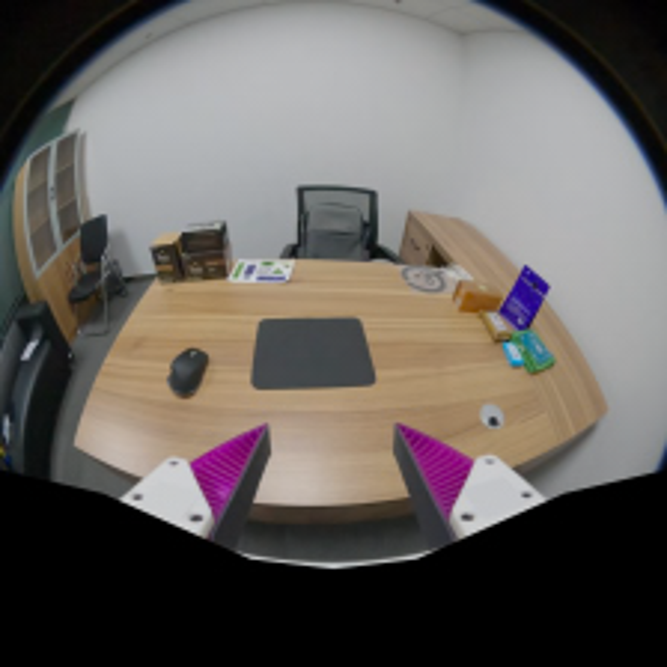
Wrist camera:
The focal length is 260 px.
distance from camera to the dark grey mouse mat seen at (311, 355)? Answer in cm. Close to 56.5 cm.
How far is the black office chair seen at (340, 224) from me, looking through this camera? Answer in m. The depth is 1.179 m.
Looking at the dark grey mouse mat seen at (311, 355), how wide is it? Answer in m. About 0.252 m across.
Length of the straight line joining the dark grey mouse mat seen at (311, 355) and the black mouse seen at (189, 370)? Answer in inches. 10.3 in
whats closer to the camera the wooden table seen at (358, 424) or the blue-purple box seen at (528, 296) The wooden table is closer to the camera.
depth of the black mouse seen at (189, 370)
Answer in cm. It's about 45.5 cm away.
